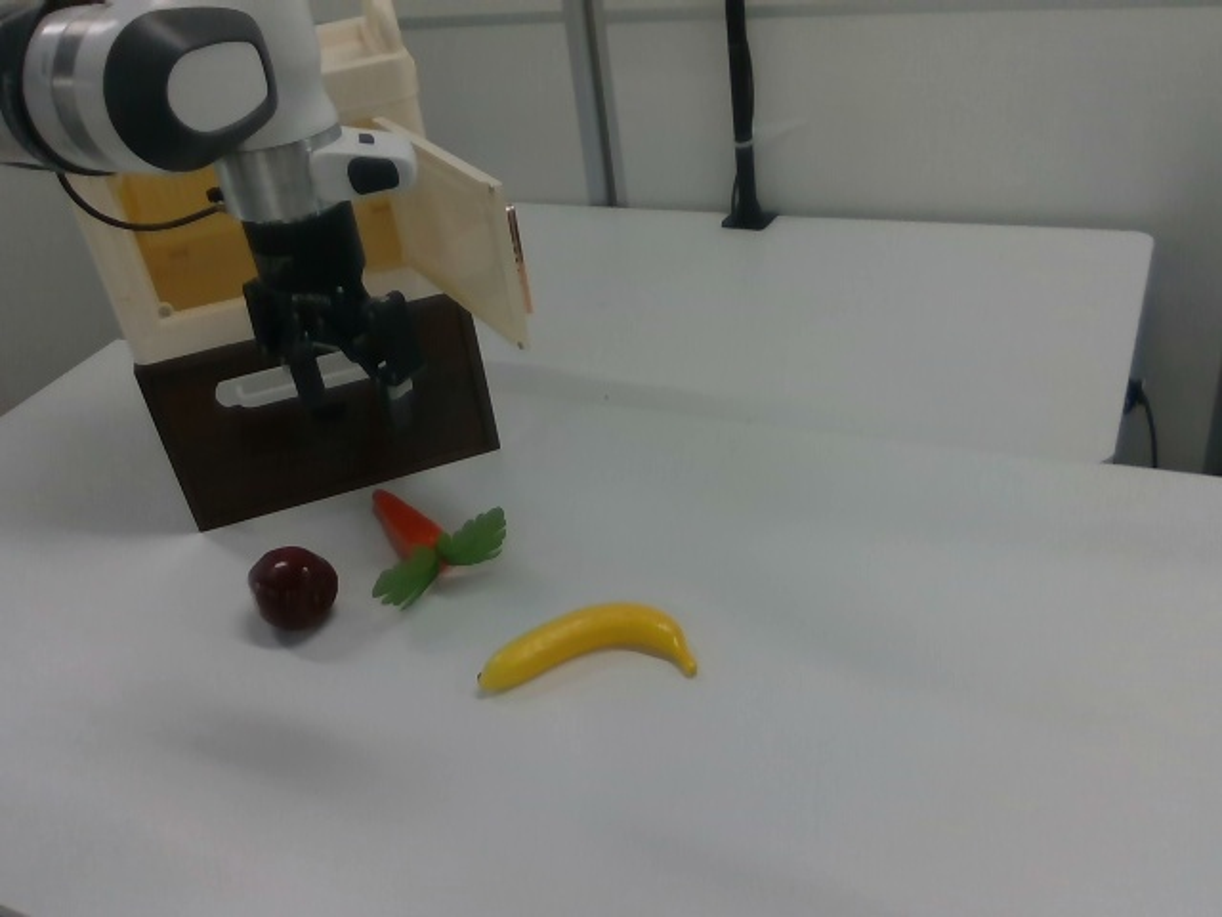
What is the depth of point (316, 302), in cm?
82.5
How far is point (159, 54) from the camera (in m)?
0.635
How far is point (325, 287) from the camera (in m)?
0.795
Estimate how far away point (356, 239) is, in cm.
80.7
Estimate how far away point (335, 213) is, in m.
0.797
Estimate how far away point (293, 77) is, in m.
0.725
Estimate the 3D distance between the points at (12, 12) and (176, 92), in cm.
14.8
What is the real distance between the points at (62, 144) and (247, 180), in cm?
11.2
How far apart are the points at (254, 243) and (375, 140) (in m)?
0.107
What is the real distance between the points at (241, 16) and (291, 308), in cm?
22.1
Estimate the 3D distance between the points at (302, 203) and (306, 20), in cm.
11.3
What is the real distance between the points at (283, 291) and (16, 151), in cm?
17.9
